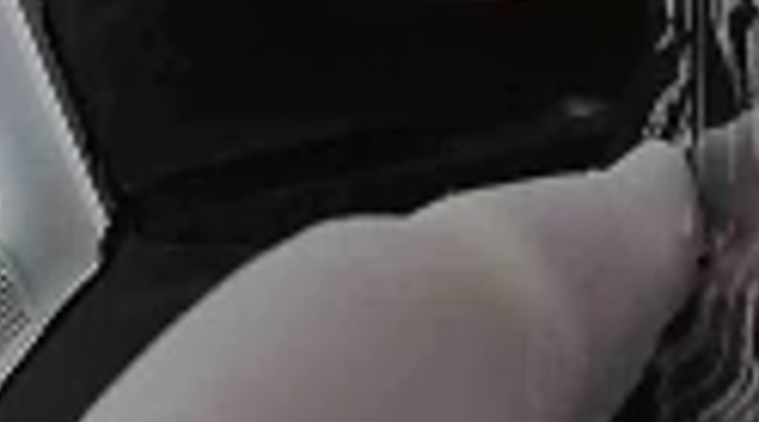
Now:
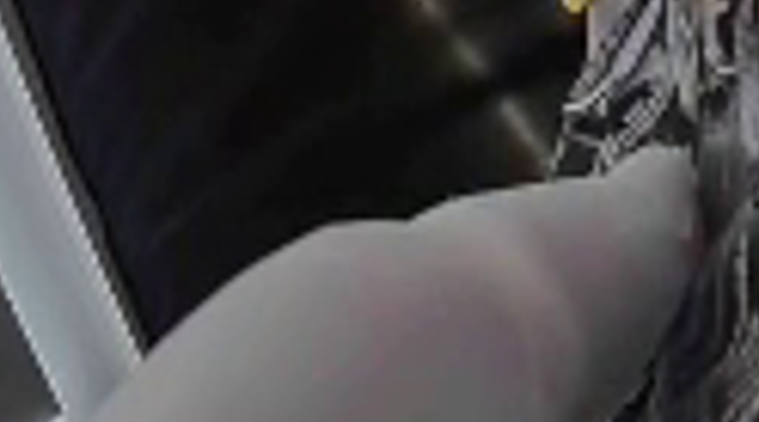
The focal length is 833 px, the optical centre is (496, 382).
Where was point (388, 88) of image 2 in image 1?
out of view
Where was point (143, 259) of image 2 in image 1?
[83, 46]
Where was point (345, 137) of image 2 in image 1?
out of view
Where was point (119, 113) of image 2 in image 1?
out of view
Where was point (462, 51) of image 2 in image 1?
out of view
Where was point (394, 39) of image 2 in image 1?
out of view
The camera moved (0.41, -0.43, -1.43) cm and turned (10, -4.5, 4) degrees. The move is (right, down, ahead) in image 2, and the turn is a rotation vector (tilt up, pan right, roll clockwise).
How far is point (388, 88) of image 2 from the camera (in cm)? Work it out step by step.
Same point in image 1: out of view, so can't triangulate
Estimated depth ≈ 137.3 cm
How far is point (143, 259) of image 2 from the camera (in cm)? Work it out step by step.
Same point in image 1: (83, 46)
Lens distortion: too large to triangulate
Estimated depth ≈ 174.1 cm
